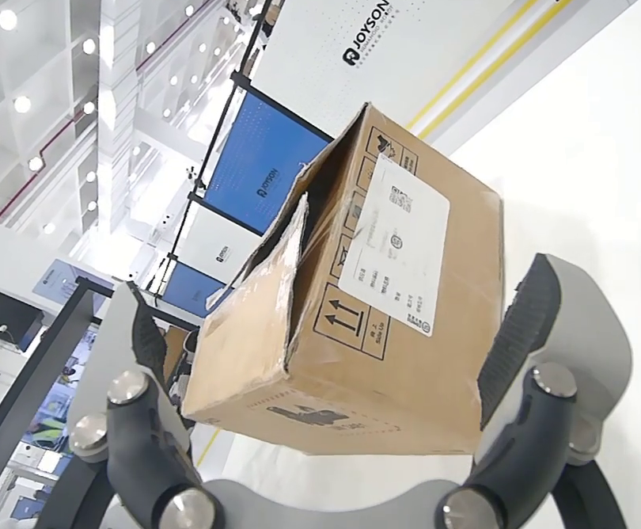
Which has more distance from the camera: the surface at 341,91 or the surface at 372,426? Return JSON. -> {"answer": "surface at 341,91"}
what depth is the surface at 335,184 at
I need it in mm. No need to be exact. Return JSON. -> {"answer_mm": 303}
distance from camera to the surface at 611,268? I need it in mm. No need to be exact. Return JSON. -> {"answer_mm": 232}
Give me the range from the camera to the surface at 232,357. I need it in mm. No need to be exact. Return JSON. -> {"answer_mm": 316}
Depth of the surface at 17,79 from the viewer? I need it in mm. No need to be exact. Return JSON. -> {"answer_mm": 4759}
Estimate how far the surface at 341,91 lies from the surface at 611,268 in the physical scene. I need it in mm. No need to be exact. Return JSON. -> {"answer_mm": 2382}
